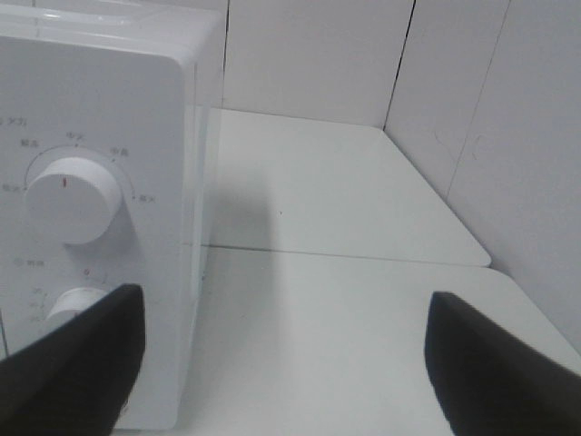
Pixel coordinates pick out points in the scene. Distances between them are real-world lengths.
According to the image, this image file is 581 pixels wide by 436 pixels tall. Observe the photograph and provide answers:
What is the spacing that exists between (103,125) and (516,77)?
0.532 m

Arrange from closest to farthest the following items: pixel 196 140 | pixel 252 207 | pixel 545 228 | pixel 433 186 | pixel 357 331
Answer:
pixel 196 140 → pixel 357 331 → pixel 545 228 → pixel 252 207 → pixel 433 186

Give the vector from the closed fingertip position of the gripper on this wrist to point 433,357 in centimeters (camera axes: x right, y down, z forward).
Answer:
(3.6, 0.9, -0.3)

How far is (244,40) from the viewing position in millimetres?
907

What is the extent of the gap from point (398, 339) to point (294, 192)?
0.302 m

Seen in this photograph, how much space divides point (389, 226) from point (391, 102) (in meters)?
0.464

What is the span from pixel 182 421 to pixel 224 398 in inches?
1.32

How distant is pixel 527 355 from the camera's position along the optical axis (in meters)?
0.089

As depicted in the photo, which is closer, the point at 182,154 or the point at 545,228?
the point at 182,154

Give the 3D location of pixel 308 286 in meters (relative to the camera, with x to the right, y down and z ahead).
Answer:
(0.018, 0.086, 0.460)

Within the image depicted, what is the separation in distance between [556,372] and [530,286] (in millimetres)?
485

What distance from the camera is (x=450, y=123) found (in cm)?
72.2

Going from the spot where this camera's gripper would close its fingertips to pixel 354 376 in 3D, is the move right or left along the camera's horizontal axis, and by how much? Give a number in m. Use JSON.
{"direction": "right", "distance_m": 0.050}

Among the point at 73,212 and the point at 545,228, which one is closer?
the point at 73,212

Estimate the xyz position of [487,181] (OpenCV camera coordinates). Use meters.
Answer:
(0.263, -0.028, 0.610)

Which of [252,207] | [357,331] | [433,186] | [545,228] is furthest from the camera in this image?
[433,186]

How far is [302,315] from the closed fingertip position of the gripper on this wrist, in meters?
0.308

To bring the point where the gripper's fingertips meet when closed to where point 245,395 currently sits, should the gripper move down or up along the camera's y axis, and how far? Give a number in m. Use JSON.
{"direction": "down", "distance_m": 0.109}

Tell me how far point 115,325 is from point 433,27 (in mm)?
849

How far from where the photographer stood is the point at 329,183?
2.315ft

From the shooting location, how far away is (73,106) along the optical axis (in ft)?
0.629

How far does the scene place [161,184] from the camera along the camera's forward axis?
0.697 feet

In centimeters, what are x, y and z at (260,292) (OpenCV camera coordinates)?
(-3.0, 8.8, 44.2)

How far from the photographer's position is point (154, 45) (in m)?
0.195

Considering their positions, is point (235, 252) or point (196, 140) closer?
point (196, 140)

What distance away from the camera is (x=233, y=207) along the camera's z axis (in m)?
0.592

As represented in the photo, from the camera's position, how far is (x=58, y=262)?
0.224 metres
